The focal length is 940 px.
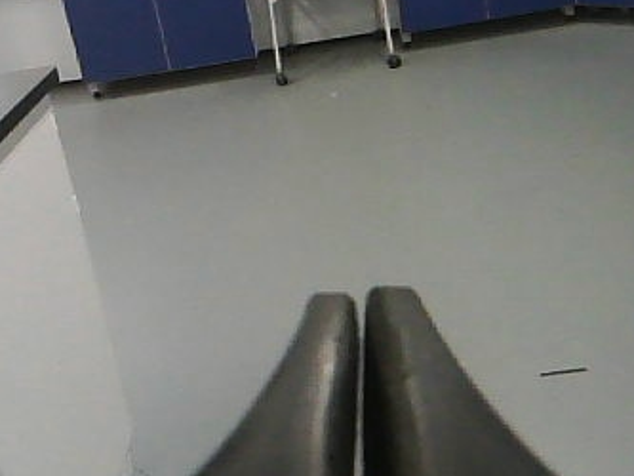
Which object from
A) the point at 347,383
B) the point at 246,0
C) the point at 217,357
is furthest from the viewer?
the point at 246,0

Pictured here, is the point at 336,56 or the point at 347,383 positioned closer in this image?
the point at 347,383

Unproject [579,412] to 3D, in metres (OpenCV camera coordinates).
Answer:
(0.484, 0.318, 1.767)

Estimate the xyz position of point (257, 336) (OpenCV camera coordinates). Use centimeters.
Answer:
(-13.4, 22.2, 220.9)

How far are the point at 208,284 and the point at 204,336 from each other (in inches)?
10.13

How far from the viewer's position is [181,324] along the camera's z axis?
2.322m

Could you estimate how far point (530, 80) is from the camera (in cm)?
353.0

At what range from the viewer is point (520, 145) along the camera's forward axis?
2.964m

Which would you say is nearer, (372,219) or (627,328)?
(627,328)

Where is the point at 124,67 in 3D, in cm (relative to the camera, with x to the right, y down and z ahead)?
(-87.3, -77.2, 423.8)

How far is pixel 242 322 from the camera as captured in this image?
89.57 inches

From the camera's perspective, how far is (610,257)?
223.1cm

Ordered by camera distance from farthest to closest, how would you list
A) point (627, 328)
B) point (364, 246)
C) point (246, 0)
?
point (246, 0) → point (364, 246) → point (627, 328)

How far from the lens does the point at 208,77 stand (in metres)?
4.417

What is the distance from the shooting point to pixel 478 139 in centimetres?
306.4

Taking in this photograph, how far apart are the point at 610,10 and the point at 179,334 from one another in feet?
9.486

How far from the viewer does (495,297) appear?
217.0cm

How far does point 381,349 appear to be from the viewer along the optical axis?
0.101 meters

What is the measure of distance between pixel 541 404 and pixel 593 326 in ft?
0.912

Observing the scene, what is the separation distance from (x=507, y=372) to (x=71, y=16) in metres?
2.940

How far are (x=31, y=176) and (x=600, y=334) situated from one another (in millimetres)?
1188

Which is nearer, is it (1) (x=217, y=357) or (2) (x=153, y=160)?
(1) (x=217, y=357)

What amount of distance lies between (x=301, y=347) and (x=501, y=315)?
205.6 centimetres
